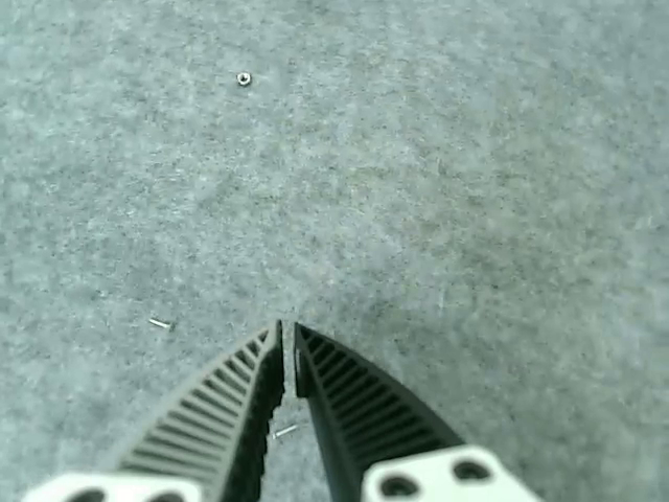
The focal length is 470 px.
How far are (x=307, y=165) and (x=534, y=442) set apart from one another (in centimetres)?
13.2

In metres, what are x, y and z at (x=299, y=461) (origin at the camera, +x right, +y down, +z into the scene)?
(-0.008, 0.073, 0.163)

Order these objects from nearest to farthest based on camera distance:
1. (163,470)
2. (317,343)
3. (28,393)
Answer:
(163,470)
(317,343)
(28,393)

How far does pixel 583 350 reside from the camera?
176 mm

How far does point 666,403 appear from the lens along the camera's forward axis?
0.581ft

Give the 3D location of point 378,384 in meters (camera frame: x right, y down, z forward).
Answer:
(0.011, 0.028, 0.098)

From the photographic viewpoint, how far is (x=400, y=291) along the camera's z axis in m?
0.174

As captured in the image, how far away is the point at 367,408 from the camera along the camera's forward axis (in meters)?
0.091

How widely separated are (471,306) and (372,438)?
102 mm

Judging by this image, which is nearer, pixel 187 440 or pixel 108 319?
pixel 187 440

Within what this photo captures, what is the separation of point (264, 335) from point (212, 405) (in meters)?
0.030

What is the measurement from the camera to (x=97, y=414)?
170 millimetres

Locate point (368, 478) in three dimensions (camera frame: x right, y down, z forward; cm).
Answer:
(0.7, 3.4, 7.0)

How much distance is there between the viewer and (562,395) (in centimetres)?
17.5

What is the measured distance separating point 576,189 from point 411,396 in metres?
0.127

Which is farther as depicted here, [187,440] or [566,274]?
[566,274]

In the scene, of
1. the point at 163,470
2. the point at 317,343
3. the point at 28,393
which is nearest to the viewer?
the point at 163,470

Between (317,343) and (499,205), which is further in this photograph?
(499,205)

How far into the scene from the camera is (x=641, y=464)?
176 millimetres

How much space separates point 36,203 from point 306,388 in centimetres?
12.9

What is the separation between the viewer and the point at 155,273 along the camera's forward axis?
0.569 feet

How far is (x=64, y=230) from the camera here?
0.174 metres

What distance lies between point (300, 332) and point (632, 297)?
13.4cm
